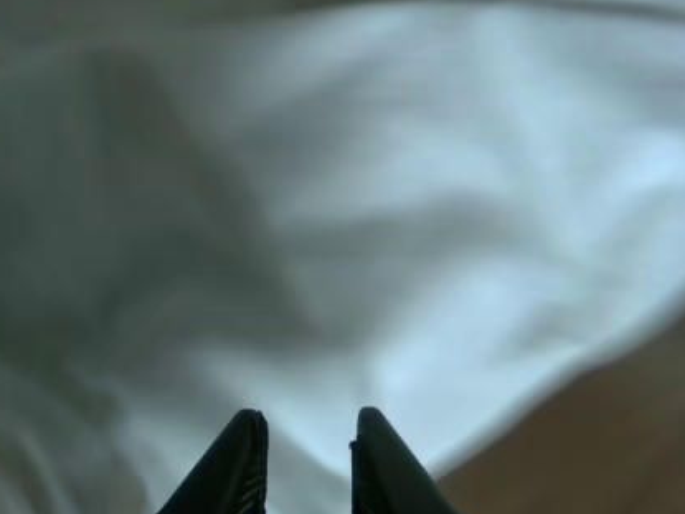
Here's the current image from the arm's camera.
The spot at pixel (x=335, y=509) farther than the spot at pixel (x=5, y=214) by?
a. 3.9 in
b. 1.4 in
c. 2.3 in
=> c. 2.3 in
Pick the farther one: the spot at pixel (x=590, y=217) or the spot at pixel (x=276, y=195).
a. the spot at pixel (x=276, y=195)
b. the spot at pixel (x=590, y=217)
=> b. the spot at pixel (x=590, y=217)
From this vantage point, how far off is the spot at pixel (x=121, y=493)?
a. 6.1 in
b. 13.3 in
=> a. 6.1 in
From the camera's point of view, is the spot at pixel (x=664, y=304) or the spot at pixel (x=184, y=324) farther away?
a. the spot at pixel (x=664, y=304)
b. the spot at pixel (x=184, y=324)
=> a. the spot at pixel (x=664, y=304)
